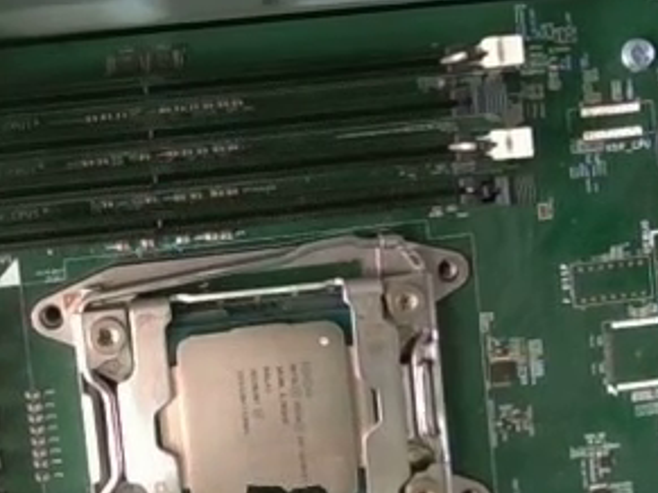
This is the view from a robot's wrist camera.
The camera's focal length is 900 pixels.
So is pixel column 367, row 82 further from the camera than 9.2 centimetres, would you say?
Yep.
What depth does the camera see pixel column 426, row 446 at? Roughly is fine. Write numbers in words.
Twenty-two centimetres.
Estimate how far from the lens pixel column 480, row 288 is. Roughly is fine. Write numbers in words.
Twenty-two centimetres.
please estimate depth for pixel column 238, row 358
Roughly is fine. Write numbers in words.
Twenty centimetres.
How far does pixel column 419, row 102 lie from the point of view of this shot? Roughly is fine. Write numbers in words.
Twenty-one centimetres.
